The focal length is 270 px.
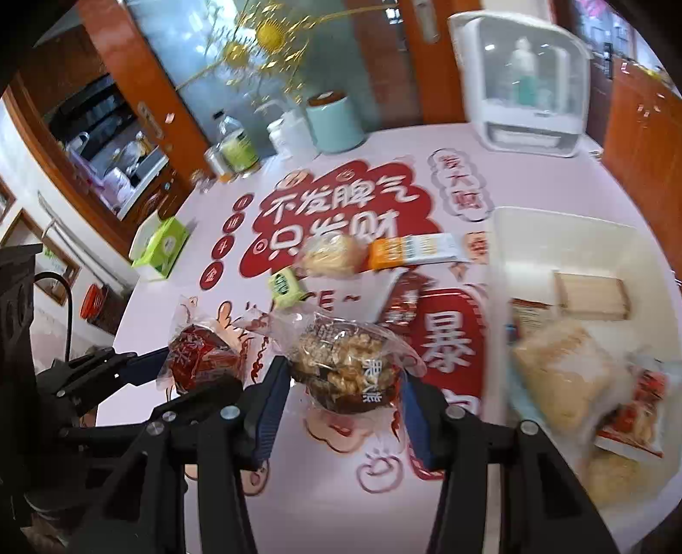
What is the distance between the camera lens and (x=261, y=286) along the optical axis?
382mm

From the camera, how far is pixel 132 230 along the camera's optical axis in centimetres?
107.7

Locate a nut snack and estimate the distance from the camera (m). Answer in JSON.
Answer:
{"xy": [345, 363], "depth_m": 0.103}

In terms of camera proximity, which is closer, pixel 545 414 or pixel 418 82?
pixel 545 414

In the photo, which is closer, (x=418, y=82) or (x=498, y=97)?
(x=498, y=97)

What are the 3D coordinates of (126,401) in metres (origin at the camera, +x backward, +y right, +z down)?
(-0.329, -0.407, 0.227)

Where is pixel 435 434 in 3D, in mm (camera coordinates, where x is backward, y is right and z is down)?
(-65, 29, 47)

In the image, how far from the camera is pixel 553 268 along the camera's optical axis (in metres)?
0.254

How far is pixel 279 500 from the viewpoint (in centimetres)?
19.9

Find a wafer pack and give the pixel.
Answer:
[594,298]

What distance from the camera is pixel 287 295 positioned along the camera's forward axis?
33.6 centimetres

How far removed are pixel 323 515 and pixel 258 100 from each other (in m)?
0.830

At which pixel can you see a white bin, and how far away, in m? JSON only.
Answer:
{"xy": [556, 229], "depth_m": 0.219}

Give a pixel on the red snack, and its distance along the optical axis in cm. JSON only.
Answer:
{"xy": [198, 358], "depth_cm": 12.3}

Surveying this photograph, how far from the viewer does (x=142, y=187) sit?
3.789ft

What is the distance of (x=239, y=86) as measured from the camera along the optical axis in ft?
1.702

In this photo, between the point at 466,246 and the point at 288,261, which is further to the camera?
the point at 288,261

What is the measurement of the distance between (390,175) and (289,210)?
0.650 ft

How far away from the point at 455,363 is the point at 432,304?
75mm

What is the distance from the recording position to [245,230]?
1.580 ft

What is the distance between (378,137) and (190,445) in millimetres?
648
